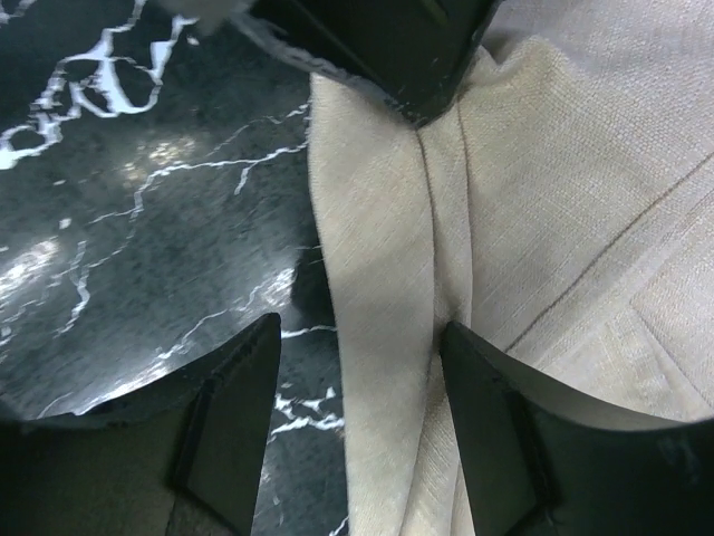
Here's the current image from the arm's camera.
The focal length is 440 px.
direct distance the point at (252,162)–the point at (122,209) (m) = 0.05
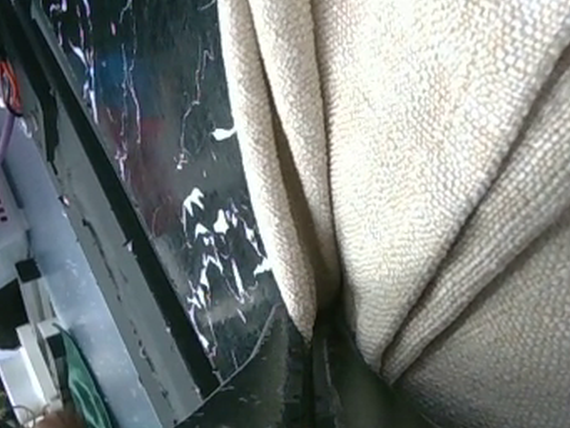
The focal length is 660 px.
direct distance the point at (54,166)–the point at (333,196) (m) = 0.37
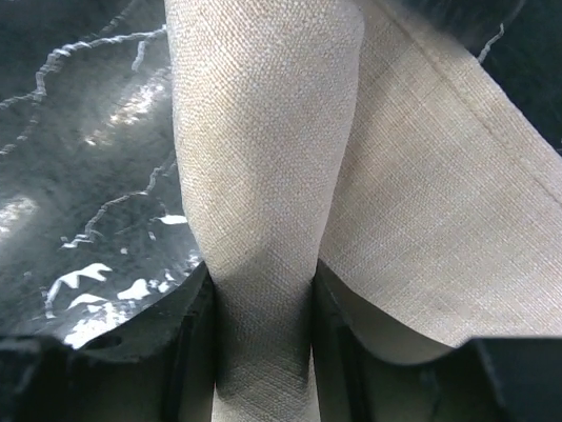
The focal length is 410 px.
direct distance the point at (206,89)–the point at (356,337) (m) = 0.07
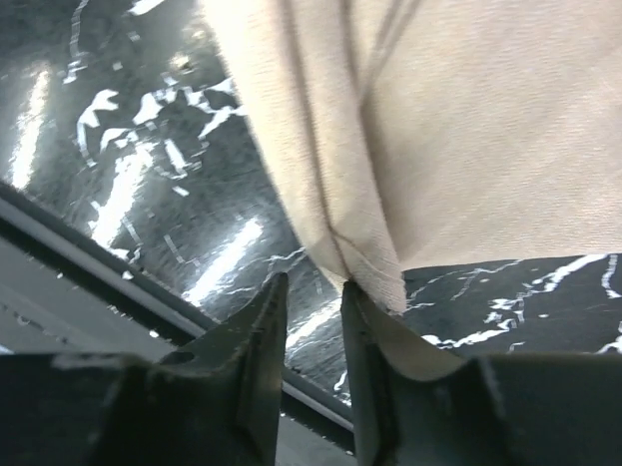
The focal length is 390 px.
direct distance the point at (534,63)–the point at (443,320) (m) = 0.11
